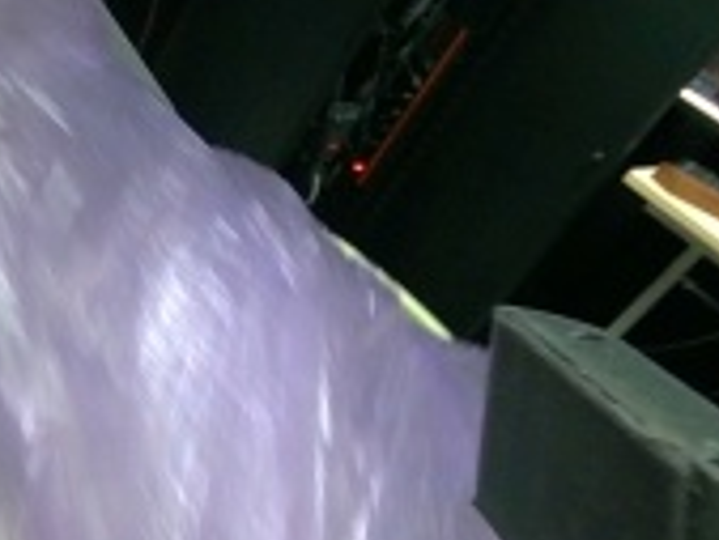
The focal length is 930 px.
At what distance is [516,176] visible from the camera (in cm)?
193.3

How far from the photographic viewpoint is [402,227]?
2.186 metres

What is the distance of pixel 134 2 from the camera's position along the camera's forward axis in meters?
1.683

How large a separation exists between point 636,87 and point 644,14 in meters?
0.142

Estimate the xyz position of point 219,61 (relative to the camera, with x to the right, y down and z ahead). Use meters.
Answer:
(-0.270, -0.396, 1.758)

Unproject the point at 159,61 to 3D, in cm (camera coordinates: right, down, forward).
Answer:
(-39.8, -41.5, 181.3)

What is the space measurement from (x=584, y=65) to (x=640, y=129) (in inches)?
8.01

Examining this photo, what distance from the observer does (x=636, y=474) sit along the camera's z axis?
77mm

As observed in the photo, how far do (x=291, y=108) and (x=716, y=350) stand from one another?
40.11 inches

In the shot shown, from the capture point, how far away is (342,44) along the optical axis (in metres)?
1.679

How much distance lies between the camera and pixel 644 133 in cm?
175.9

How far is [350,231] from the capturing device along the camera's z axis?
7.571ft

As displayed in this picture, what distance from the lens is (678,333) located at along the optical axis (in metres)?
2.094

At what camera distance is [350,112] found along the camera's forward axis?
6.889 ft

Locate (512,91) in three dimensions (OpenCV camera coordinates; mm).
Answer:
(296, -363, 2017)

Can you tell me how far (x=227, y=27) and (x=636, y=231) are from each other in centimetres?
90.9
